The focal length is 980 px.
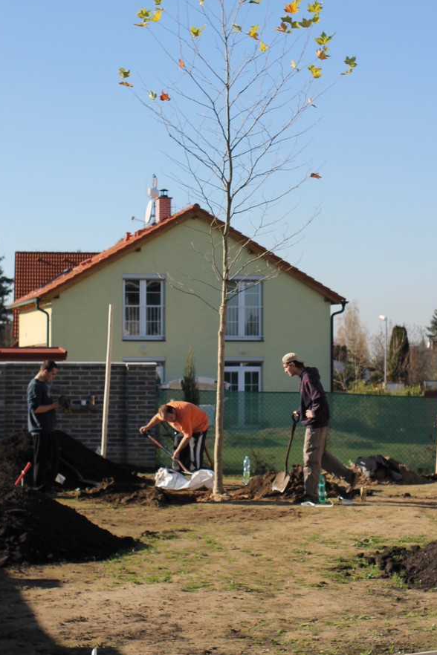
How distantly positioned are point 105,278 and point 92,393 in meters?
19.1

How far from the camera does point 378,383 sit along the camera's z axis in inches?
2254

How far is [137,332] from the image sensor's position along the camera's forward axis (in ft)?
123

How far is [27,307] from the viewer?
41.5 meters

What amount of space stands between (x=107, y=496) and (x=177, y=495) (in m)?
1.01

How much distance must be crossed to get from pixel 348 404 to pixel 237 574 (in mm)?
9628

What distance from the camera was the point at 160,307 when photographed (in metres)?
37.6

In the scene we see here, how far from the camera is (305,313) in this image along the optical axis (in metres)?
38.5

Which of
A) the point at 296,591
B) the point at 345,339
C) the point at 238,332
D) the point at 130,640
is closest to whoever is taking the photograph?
the point at 130,640

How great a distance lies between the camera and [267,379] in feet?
127

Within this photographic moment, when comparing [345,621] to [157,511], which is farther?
[157,511]

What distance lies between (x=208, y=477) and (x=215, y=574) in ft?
19.5

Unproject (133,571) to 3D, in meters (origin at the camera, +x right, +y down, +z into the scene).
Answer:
(-0.78, 2.24, 9.02)

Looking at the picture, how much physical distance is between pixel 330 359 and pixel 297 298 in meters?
2.73

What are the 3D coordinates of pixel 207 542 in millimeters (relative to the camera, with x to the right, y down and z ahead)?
(-115, 2311, 10566)

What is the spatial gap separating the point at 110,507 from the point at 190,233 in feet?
79.4

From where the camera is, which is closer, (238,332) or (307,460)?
(307,460)

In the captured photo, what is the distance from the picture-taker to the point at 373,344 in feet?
222

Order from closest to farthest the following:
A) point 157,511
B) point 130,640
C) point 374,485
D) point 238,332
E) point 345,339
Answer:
point 130,640
point 157,511
point 374,485
point 238,332
point 345,339

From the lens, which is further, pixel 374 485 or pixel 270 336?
pixel 270 336

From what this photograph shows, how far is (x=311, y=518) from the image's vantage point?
1219 cm

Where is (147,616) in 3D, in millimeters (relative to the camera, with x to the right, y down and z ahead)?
(-529, 2152, 7336)

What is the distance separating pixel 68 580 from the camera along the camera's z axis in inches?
341
